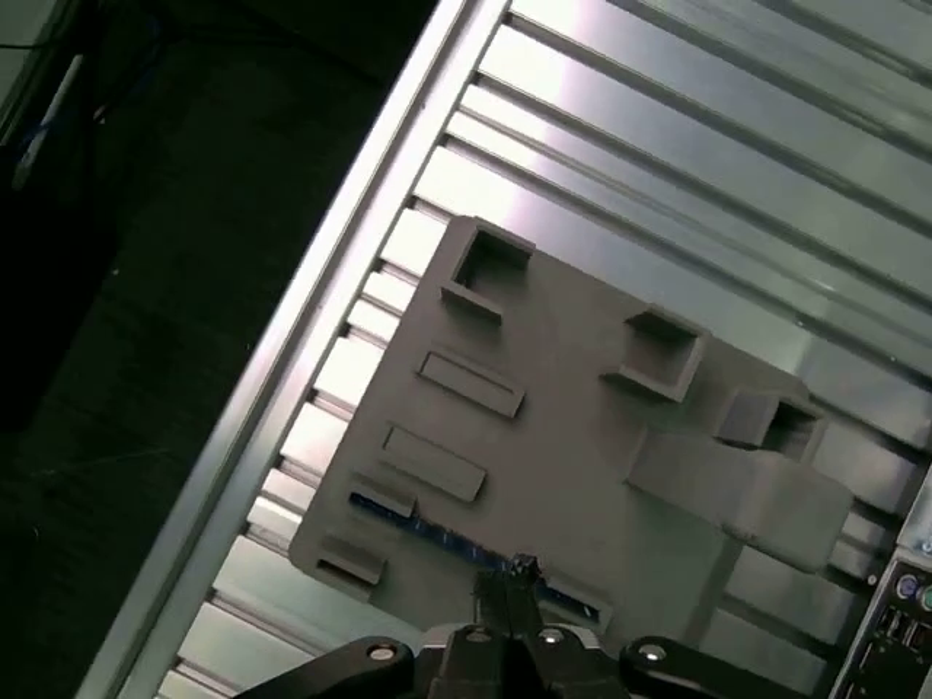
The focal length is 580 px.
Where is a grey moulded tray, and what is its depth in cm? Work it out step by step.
Position in the image: (548, 415)
Edge pixels: (370, 384), (723, 558)
Span in the image = √((723 - 370)² + (558 - 384)²) = 394 px
True span ≈ 21.0 cm
Depth = focal length × true span / span in the image = 580 × 21.0 / 394 = 30.9 cm
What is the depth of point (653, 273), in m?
0.317
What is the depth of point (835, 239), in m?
0.320
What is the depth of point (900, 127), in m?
0.325
